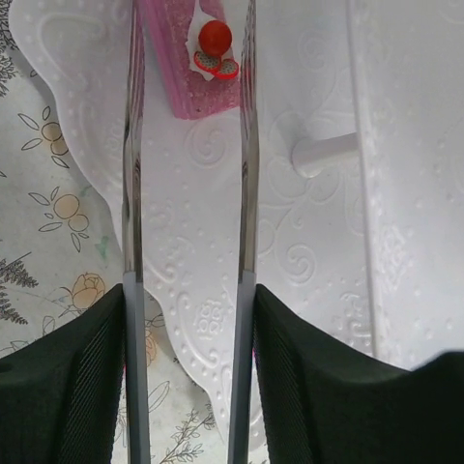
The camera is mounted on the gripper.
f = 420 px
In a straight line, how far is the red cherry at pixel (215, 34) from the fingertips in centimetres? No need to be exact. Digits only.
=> 11
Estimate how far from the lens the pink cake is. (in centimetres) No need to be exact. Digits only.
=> 19
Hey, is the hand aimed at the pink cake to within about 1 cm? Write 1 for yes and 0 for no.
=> 0
